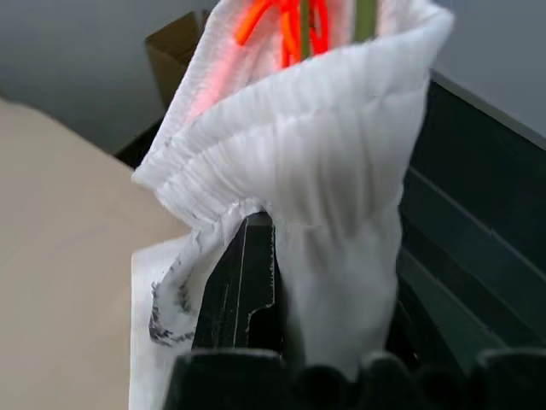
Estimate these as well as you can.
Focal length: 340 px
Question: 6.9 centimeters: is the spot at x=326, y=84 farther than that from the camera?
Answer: Yes

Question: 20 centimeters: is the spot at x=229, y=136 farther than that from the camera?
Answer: No

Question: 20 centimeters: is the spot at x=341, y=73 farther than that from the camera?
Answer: No

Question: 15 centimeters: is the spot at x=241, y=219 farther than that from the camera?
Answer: No

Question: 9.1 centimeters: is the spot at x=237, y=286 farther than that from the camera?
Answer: No

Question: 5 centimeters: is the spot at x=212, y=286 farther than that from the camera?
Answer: Yes

